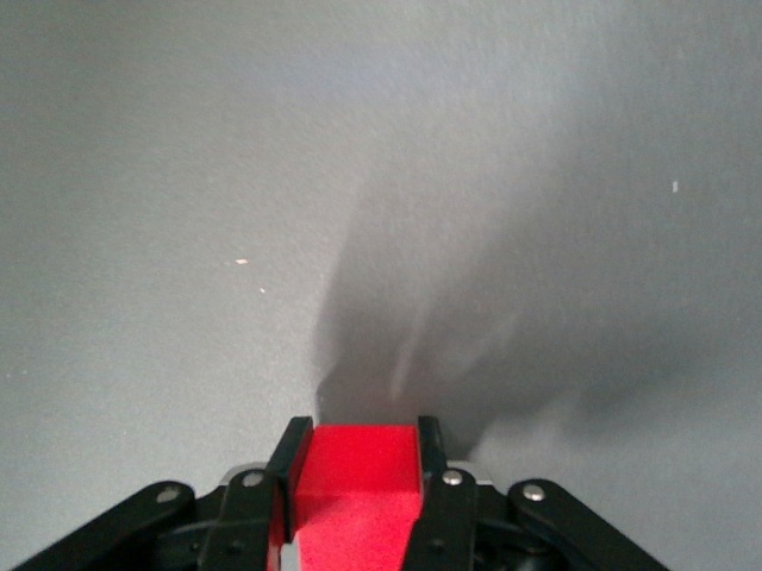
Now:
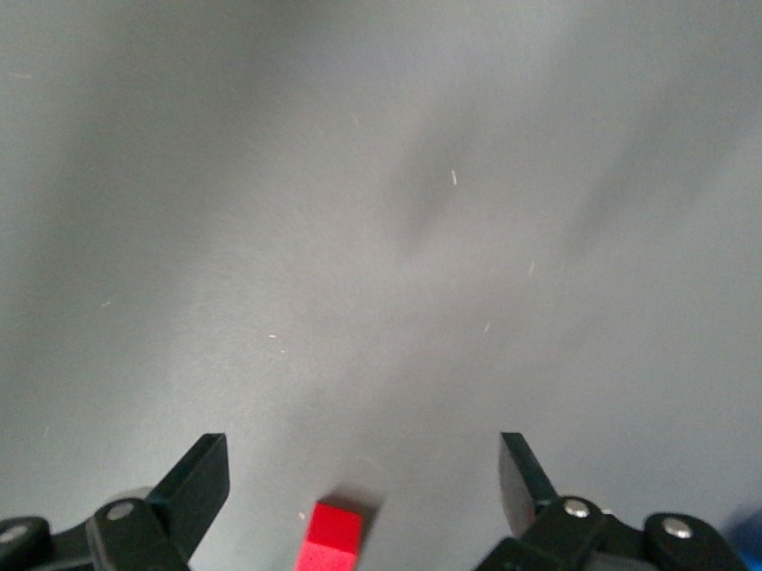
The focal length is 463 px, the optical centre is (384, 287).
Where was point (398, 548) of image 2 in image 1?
out of view
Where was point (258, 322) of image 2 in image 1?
[223, 230]
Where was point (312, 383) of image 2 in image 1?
[329, 341]
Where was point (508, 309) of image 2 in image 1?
[742, 111]
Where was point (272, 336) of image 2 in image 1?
[248, 253]
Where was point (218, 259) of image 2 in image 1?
[145, 119]
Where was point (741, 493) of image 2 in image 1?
out of view
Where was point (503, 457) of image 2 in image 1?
on the gripper
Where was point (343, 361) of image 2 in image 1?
[382, 287]
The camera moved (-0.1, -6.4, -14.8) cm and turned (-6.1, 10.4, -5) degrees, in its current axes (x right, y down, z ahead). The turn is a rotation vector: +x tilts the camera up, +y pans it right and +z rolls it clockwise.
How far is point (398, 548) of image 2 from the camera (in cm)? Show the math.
Match in image 1: out of view, so can't triangulate
Depth: about 33.4 cm
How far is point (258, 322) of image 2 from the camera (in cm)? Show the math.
Match in image 1: (223, 230)
Lens distortion: small
Corrected for the turn = (223, 230) rotated by (6.1, -10.4, 5) degrees = (125, 152)
Parallax in y = 152 - 322 = -170 px
Pixels from centre = 152 - 287 = -135 px
Depth = (focal length * move down - pixels from centre * move ahead) / parallax = (463 * (-6.4) - (-135) * (-14.8)) / (-170) = (-2963.2 - 1998) / (-170) = -4961.2 / (-170) = 29.2 cm
